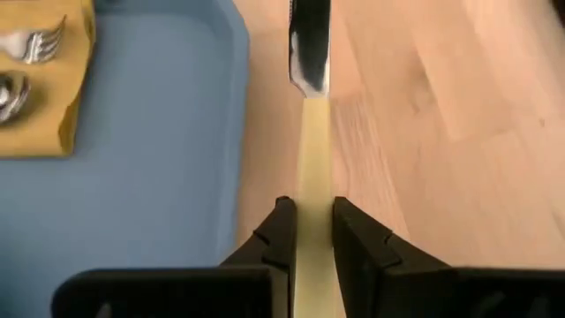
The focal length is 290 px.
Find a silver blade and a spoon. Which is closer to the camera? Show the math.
Silver blade: at (309, 30), depth ≈ 10.8 cm
Spoon: at (14, 79), depth ≈ 18.6 cm
Depths: 10.8 < 18.6
Answer: silver blade
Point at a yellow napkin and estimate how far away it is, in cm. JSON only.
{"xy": [38, 135], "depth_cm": 18.4}
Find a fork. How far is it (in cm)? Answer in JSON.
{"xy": [30, 45], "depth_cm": 20.0}
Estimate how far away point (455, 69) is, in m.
0.204
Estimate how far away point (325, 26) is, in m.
0.108
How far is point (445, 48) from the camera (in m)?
0.209
